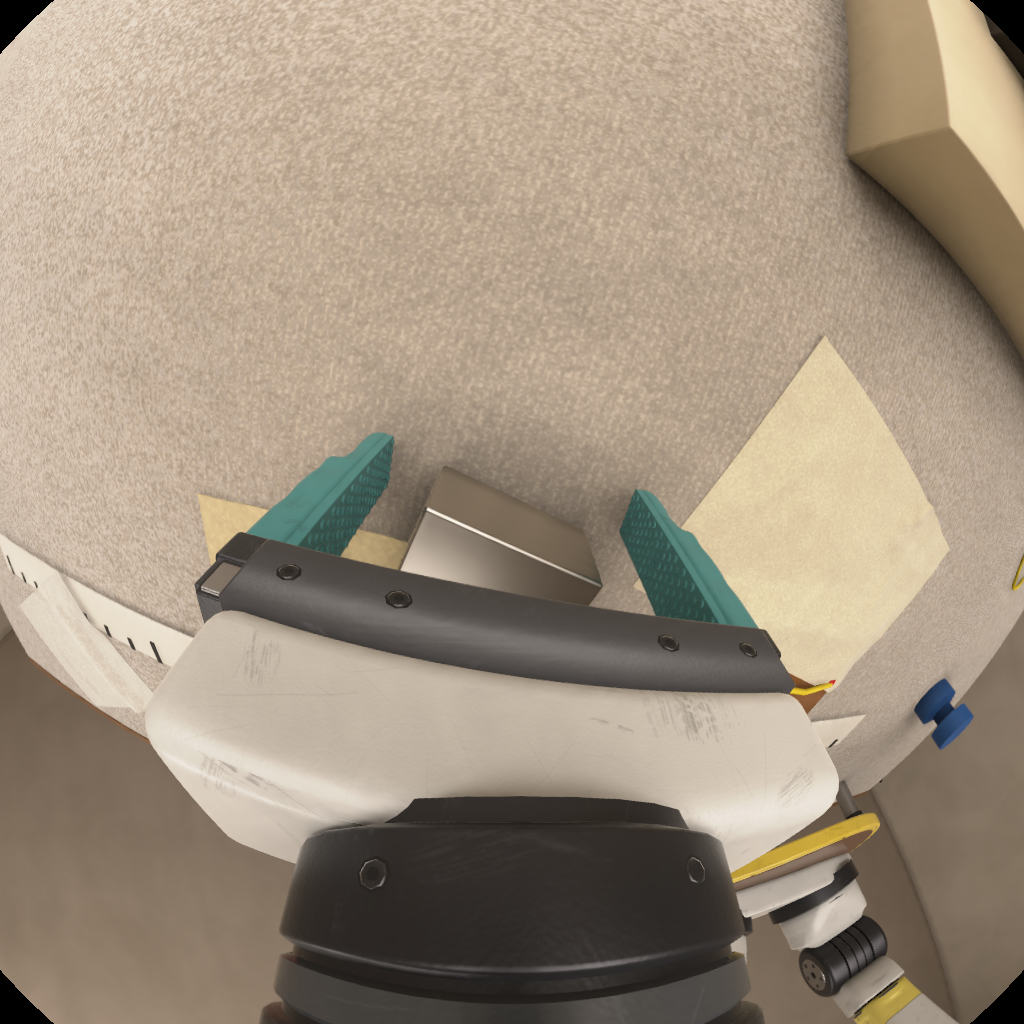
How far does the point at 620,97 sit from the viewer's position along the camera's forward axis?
0.12 m

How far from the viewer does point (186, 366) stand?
168mm

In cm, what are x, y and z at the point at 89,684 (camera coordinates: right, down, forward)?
(-59.6, 24.3, 32.6)

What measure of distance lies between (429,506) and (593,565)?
0.08 m

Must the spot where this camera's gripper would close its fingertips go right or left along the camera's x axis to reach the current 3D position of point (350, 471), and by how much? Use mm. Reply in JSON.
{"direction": "left", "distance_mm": 55}

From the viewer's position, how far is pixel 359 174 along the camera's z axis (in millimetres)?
133

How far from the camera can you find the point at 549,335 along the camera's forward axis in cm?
16.9

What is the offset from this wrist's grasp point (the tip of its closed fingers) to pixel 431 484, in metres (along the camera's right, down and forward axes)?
(-0.040, -0.002, 0.016)

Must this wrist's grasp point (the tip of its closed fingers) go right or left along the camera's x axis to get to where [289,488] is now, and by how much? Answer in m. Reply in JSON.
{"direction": "left", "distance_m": 0.120}

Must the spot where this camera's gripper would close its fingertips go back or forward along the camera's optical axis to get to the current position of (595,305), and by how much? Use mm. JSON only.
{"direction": "back", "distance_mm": 22}

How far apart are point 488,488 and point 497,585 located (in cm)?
5.1

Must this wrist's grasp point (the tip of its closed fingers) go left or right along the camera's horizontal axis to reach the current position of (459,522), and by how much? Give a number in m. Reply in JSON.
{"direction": "left", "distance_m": 0.020}

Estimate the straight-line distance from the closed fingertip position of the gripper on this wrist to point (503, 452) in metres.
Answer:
0.02

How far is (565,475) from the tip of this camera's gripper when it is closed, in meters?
0.03

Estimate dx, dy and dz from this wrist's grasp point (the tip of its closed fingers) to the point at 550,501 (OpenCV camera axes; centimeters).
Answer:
(1.9, 0.7, 2.0)

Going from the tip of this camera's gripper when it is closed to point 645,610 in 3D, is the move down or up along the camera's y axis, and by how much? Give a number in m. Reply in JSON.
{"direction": "down", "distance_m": 0.072}

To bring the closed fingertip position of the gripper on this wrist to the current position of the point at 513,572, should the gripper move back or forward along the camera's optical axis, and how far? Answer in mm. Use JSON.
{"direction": "back", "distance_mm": 22}

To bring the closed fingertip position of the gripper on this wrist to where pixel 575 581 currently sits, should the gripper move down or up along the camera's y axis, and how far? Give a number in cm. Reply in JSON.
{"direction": "down", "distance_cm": 4.0}

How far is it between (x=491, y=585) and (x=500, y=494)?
0.160 ft

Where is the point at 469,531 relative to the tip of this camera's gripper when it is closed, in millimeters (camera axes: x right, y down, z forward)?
(-16, 19, -30)
